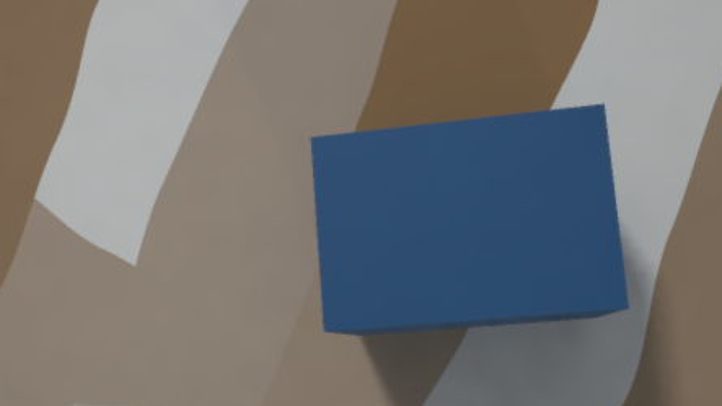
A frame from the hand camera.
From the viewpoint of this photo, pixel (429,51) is 24.0 cm away.
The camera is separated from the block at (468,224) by 17.7 cm.
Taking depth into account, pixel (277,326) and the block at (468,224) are 7.8 cm apart.
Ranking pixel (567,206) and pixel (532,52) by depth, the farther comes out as pixel (532,52).
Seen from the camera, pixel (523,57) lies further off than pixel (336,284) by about 5.7 cm.
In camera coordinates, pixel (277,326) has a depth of 23.3 cm.
